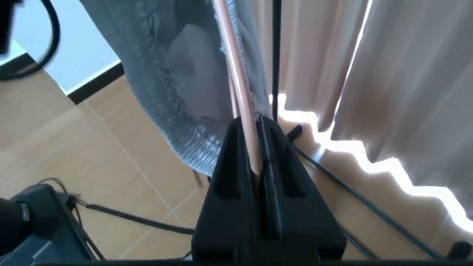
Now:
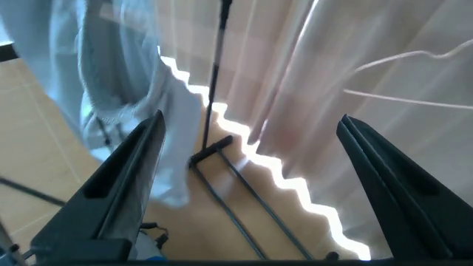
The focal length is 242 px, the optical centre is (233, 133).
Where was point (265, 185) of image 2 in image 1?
[351, 172]
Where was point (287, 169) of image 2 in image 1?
[375, 151]
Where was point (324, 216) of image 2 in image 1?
[436, 199]
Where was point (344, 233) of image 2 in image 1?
[469, 216]
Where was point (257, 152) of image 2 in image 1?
[333, 138]
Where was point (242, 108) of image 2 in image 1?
[304, 95]
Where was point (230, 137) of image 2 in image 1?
[299, 127]
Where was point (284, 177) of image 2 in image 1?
[373, 160]
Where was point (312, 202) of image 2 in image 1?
[415, 183]
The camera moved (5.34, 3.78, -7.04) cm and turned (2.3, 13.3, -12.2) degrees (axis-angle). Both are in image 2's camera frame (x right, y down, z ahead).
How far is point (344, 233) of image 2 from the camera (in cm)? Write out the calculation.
In image 1: (469, 216)
Lens distortion: too large to triangulate
Depth by eye ≈ 108.0 cm
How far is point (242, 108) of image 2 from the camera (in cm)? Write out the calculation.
In image 1: (304, 95)
Lens distortion: small
With the camera's turn undone = (304, 95) rotated by (-2.3, -13.3, 12.2) degrees = (251, 116)
Parallax in x = 251 - 242 = 9 px, too small to triangulate
Depth by eye ≈ 112.7 cm
